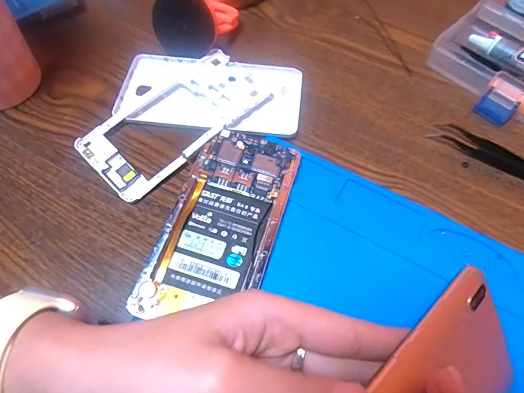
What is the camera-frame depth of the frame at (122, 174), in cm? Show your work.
Edges: (105, 181), (247, 74)
True size across the line of sight: about 13.8 cm
Size in pixels = sqrt((247 - 105)^2 + (181 - 74)^2) = 178 px
Focal length: about 380 px
Distance from the camera = focal length * true size / size in pixels = 380 * 13.8 / 178 = 29.5 cm
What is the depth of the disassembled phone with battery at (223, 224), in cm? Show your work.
Edges: (241, 132), (149, 319)
True size across the line of sight: about 13.8 cm
Size in pixels = sqrt((241 - 149)^2 + (319 - 132)^2) = 208 px
Distance from the camera = focal length * true size / size in pixels = 380 * 13.8 / 208 = 25.2 cm
